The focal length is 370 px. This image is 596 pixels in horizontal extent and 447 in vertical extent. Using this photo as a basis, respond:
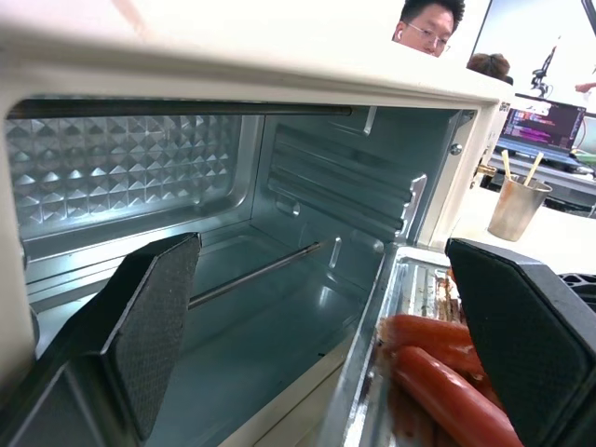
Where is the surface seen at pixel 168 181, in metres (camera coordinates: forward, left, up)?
(0.308, 0.107, 0.036)

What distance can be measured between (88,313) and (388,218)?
0.869ft

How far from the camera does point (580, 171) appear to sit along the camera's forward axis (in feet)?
4.23

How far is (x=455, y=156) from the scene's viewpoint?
0.829 feet

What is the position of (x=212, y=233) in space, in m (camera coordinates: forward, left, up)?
(0.365, 0.083, -0.009)

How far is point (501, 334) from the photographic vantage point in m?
0.08

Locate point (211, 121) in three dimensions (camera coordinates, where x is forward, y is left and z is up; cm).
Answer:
(31.3, 7.2, 8.8)

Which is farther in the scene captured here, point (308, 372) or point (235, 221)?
point (235, 221)

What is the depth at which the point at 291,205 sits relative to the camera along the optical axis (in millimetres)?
364

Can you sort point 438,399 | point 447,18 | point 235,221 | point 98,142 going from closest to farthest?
point 438,399 → point 98,142 → point 235,221 → point 447,18

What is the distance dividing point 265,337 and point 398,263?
11.7cm

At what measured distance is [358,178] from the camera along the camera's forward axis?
1.029 ft

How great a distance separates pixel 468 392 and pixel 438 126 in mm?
171

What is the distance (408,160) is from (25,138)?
250 mm

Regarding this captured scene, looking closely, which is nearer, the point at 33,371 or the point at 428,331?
the point at 33,371

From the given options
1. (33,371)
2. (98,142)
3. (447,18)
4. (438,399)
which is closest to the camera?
(33,371)

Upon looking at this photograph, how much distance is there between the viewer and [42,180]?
0.23 metres

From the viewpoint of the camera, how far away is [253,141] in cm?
35.2

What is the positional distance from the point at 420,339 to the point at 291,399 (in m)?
0.08

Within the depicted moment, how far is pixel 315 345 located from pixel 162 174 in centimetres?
18.4

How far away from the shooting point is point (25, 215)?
0.23m

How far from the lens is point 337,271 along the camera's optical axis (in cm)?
35.4

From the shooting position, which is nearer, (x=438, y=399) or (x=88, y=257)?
(x=438, y=399)
